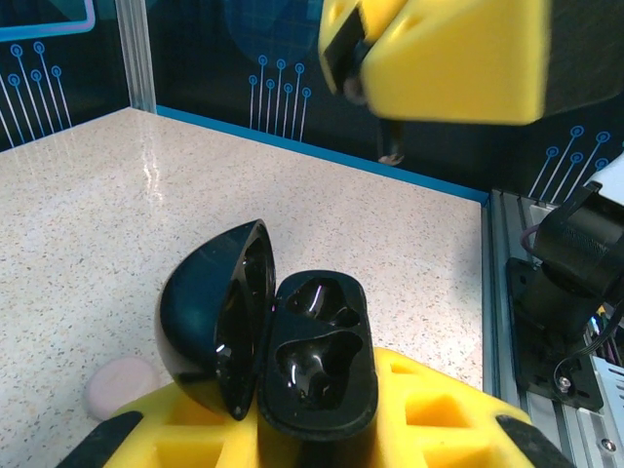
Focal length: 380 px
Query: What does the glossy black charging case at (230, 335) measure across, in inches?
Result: 1.6
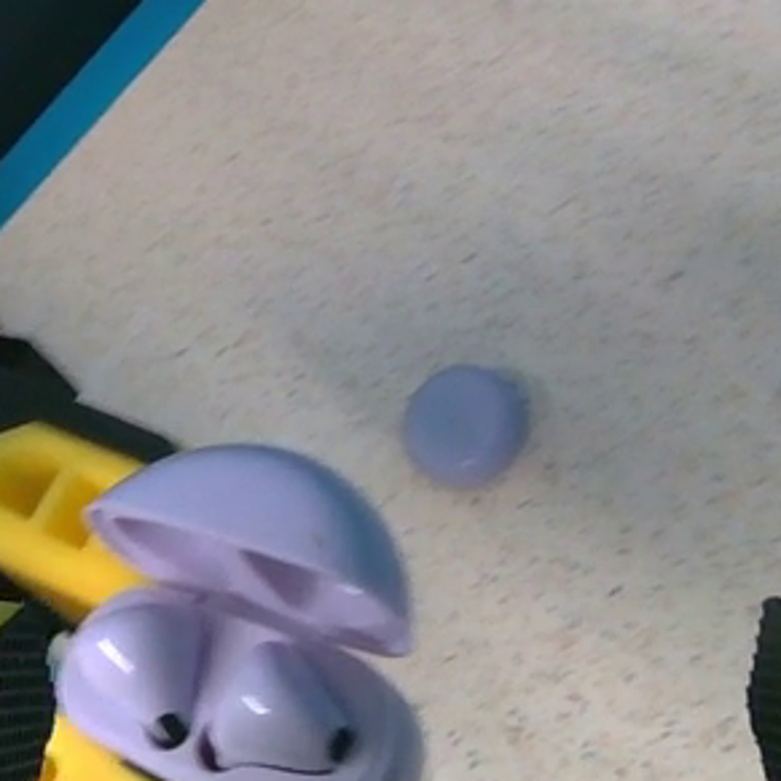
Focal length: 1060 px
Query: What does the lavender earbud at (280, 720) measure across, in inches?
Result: 0.6
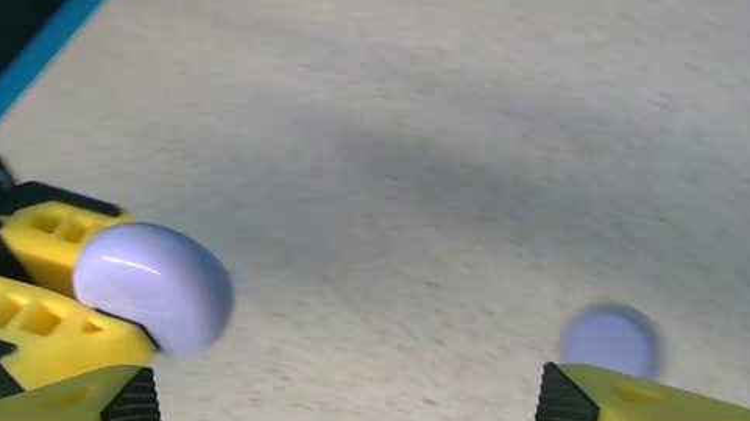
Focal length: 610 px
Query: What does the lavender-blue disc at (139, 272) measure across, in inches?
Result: 1.2
